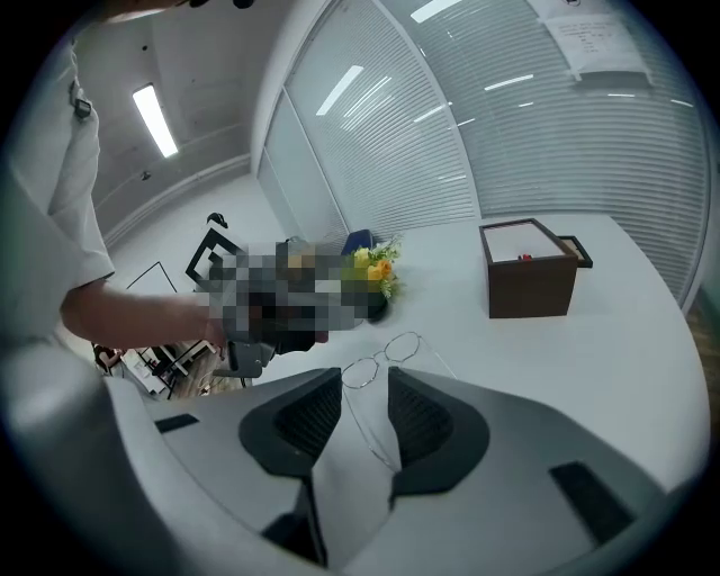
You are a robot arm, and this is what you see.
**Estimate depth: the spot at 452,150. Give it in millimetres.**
About 586 millimetres

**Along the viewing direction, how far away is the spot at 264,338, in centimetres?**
About 16.5 centimetres

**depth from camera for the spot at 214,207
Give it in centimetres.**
About 237.2 centimetres

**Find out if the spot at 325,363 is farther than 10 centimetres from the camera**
Yes

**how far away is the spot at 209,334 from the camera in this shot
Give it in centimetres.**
About 14.9 centimetres

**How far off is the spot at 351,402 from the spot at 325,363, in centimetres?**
About 10.3 centimetres

